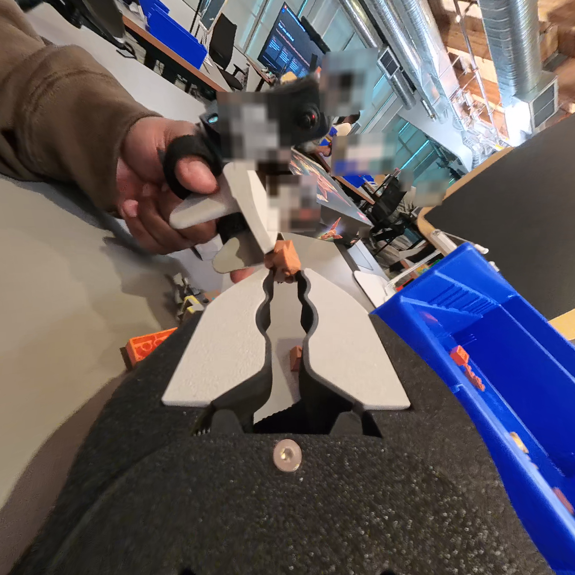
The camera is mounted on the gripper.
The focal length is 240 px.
Please compute the straight-line distance between the surface at x=397, y=51 and the brown brick at x=284, y=256.
283.0 inches
If I'm looking through this camera, how far away is the brown brick at x=284, y=256?
4.9 inches
Compute the norm of the vector from the surface at x=9, y=114 to the orange brick at x=146, y=343.
7.3 inches
depth from camera for the orange brick at x=146, y=343
6.2 inches
